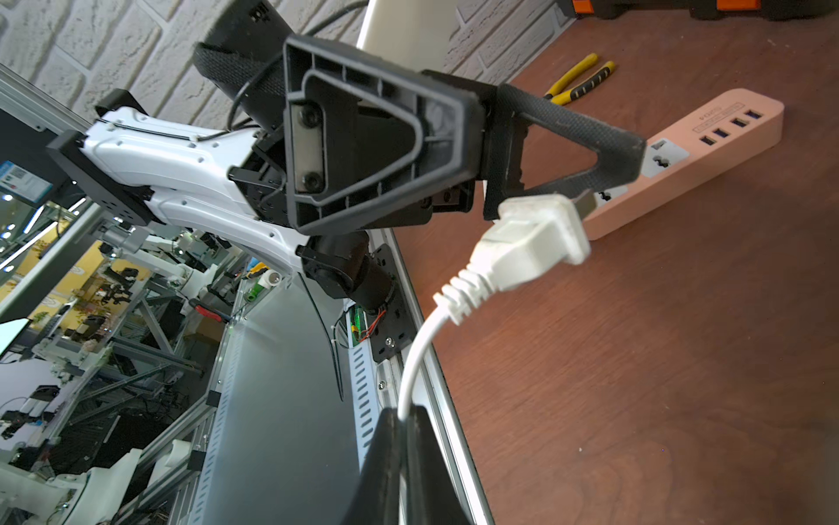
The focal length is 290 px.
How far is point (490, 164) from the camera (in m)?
0.16
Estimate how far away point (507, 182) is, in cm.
15.2
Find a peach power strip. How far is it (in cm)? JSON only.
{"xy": [732, 128], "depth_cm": 24.3}
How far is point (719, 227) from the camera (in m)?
0.23
